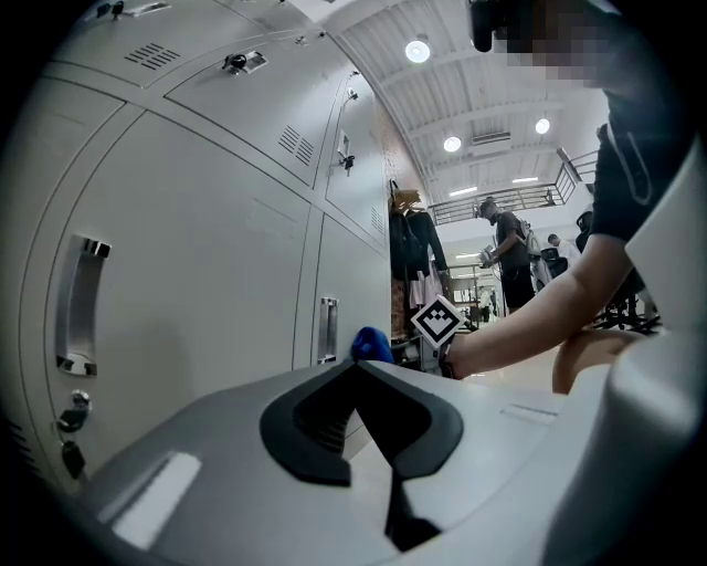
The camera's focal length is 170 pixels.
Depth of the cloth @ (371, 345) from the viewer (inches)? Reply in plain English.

The z-distance from the camera to the cloth @ (371, 345) is 11.1 in.

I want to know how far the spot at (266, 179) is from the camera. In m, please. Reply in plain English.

The spot at (266, 179) lies at roughly 0.189 m from the camera.

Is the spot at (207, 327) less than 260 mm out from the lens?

Yes.

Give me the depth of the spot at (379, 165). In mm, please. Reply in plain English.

The spot at (379, 165) has a depth from the camera of 575 mm.

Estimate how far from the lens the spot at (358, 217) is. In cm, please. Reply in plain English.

In this image, the depth of the spot at (358, 217) is roughly 38.1 cm.

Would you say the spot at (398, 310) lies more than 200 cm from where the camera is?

No.

